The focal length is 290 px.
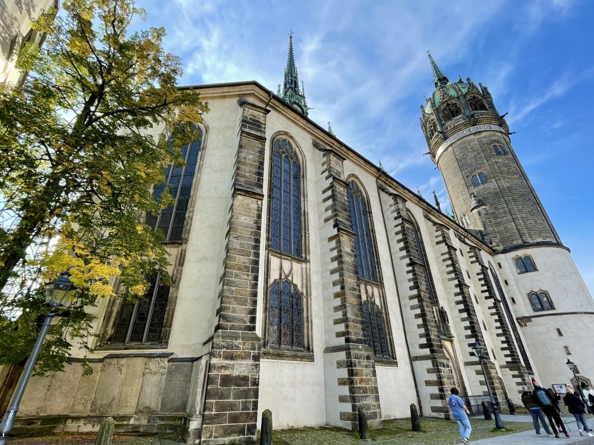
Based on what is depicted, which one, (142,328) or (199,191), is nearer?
(142,328)

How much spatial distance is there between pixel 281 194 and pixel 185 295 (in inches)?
220

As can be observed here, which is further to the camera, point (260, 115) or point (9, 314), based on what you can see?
point (260, 115)

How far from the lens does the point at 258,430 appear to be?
740 centimetres

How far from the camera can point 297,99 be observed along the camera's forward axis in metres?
33.1

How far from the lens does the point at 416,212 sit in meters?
20.8

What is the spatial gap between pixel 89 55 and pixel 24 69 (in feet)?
6.68

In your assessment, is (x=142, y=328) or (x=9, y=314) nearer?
(x=9, y=314)

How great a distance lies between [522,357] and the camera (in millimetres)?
22312

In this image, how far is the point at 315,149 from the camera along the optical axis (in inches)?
585

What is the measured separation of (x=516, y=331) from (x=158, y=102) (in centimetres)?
3049

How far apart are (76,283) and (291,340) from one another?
20.3 feet

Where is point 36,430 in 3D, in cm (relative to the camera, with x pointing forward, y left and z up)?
(634, 571, -457)

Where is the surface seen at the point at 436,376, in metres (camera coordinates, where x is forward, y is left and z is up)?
(11.99, -5.80, -6.43)

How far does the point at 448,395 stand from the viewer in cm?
1177

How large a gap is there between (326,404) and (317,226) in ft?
21.4

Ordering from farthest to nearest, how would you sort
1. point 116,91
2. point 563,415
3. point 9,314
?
point 563,415 → point 116,91 → point 9,314

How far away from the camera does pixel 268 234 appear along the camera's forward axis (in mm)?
10664

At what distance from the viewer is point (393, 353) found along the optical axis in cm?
1251

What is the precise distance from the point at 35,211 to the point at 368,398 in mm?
9645

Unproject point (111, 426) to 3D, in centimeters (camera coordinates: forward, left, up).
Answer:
(452, 291, -320)

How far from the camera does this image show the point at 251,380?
22.0 ft

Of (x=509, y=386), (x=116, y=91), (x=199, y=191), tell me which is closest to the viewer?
(x=116, y=91)
